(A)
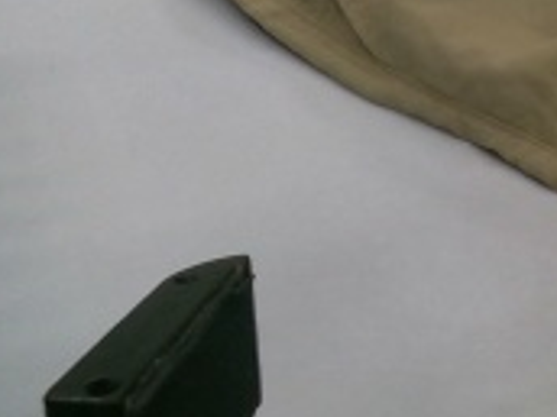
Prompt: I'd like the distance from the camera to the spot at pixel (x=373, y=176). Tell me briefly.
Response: 20.4 centimeters, roughly.

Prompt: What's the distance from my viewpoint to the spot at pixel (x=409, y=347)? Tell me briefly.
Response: Somewhere near 16.3 centimeters.

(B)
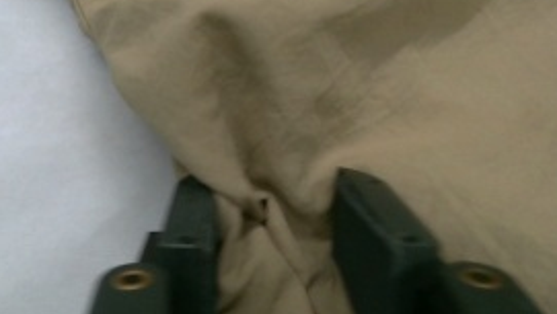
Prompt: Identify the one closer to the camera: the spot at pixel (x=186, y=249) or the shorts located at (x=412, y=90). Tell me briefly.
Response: the spot at pixel (x=186, y=249)

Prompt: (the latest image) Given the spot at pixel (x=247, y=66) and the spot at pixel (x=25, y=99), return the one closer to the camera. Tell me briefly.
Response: The nearer one is the spot at pixel (x=247, y=66).

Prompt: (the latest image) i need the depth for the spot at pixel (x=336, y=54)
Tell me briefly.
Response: The spot at pixel (x=336, y=54) sits about 11.2 centimeters away.

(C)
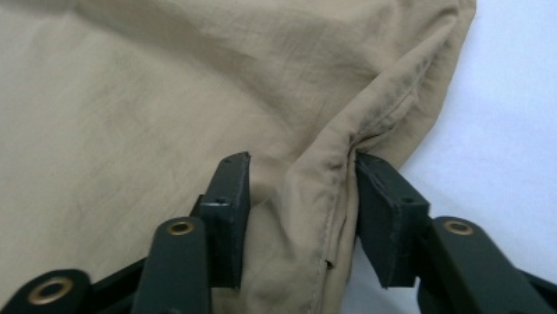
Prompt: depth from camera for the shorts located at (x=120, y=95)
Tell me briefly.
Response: The camera is 12.3 centimeters from the shorts located at (x=120, y=95).

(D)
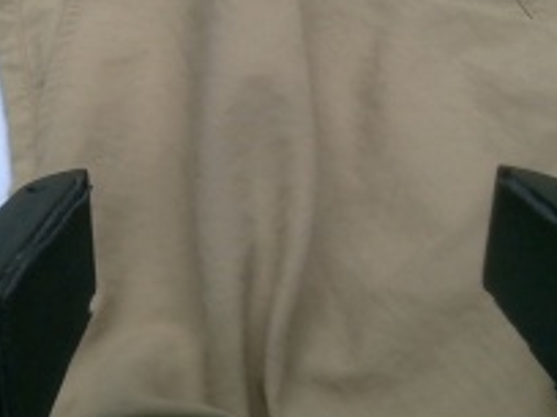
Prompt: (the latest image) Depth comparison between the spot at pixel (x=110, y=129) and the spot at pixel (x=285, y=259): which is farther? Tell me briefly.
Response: The more distant is the spot at pixel (x=110, y=129).

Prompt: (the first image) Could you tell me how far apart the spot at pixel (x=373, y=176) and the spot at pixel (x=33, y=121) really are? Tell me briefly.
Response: Just about 10.5 centimeters.

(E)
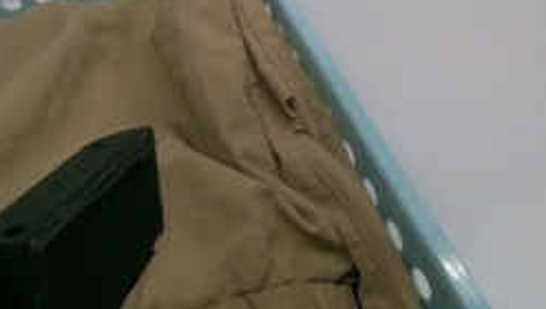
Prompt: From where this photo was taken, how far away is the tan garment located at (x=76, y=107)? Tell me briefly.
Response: Roughly 20.8 centimeters.

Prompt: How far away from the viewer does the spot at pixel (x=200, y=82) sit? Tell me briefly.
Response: The spot at pixel (x=200, y=82) sits about 16.1 centimeters away.

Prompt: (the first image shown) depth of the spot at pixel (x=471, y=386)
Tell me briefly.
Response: It's 15.3 centimeters away.

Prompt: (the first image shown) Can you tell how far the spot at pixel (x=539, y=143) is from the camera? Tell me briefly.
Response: Close to 19.8 centimeters.

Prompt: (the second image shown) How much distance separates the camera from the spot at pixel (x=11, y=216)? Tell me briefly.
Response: Its depth is about 10.8 centimeters.

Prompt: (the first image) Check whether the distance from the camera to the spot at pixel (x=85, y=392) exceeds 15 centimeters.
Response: no

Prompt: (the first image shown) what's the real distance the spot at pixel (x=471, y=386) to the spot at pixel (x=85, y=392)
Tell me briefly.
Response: Around 10.5 centimeters.

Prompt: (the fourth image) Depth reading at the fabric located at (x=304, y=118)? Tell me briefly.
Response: It's roughly 18.2 centimeters from the lens.

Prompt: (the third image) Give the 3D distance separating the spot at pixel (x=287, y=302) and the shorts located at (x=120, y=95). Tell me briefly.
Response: About 10.3 centimeters, straight-line.

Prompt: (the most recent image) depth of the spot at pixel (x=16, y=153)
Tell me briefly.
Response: It's about 18.4 centimeters away.

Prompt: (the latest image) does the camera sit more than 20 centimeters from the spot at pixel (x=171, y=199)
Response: no

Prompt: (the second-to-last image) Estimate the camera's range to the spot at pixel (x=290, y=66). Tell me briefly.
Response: 18.8 centimeters from the camera.

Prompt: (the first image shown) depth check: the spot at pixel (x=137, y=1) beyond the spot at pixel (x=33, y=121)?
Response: yes

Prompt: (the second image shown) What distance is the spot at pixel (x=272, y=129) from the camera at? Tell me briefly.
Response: The depth is 10.1 centimeters.

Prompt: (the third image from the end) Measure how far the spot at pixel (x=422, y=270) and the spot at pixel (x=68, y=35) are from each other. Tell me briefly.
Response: Around 17.8 centimeters.

